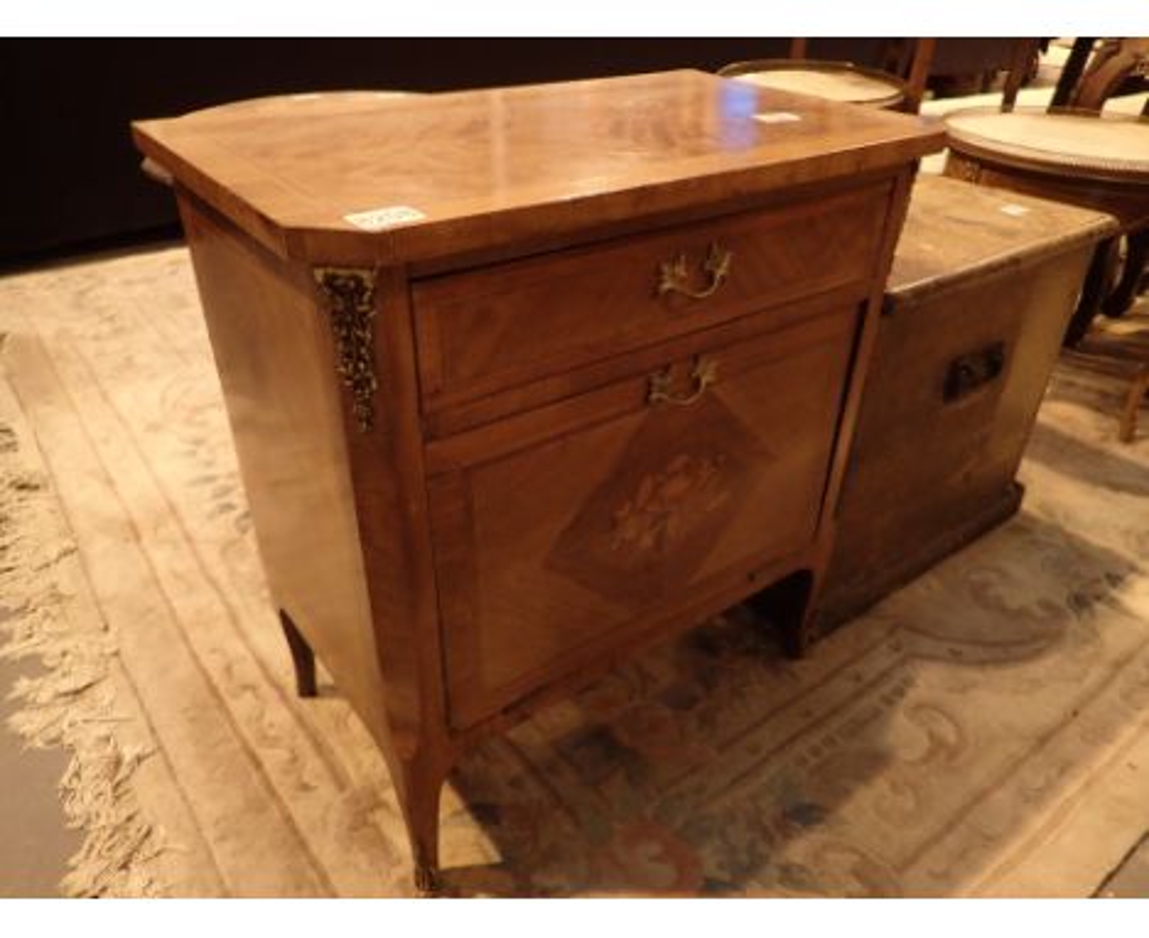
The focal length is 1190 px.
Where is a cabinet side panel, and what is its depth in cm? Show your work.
Pixel: (288, 448)
Edge pixels: (190, 197), (376, 737)
Size in pixels = √((376 - 190)² + (737 - 197)²) = 571 px
True size ≈ 57.7 cm
Distance = focal length × true size / size in pixels = 1190 × 57.7 / 571 = 120.3 cm
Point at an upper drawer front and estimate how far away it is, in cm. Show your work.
Pixel: (634, 293)
Edge pixels: (423, 347), (880, 224)
Size in pixels = √((880 - 423)² + (347 - 224)²) = 473 px
True size ≈ 44.0 cm
Distance = focal length × true size / size in pixels = 1190 × 44.0 / 473 = 110.7 cm
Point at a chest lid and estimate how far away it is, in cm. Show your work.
Pixel: (980, 234)
Edge pixels: (894, 254), (1110, 217)
Size in pixels = √((1110 - 894)² + (254 - 217)²) = 219 px
True size ≈ 29.8 cm
Distance = focal length × true size / size in pixels = 1190 × 29.8 / 219 = 161.9 cm
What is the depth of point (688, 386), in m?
1.224
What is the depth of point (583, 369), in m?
1.119
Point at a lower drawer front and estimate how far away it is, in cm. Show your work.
Pixel: (627, 507)
Edge pixels: (445, 624), (853, 335)
Size in pixels = √((853 - 445)² + (624 - 335)²) = 500 px
True size ≈ 52.9 cm
Distance = focal length × true size / size in pixels = 1190 × 52.9 / 500 = 125.9 cm
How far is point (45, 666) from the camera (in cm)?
162.9
